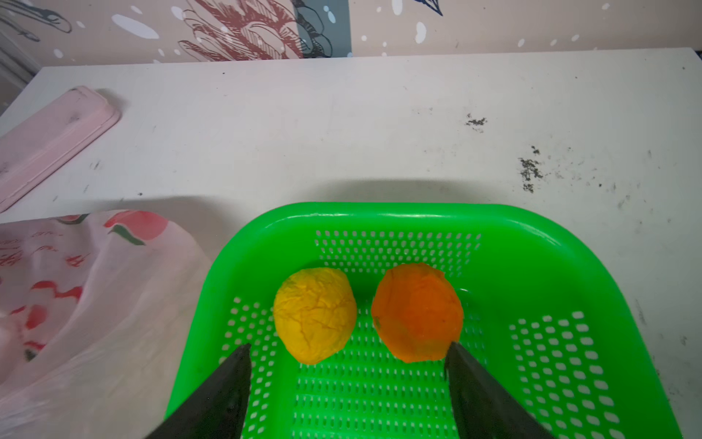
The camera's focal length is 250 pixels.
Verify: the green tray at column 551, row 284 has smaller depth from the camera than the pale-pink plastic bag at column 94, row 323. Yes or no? No.
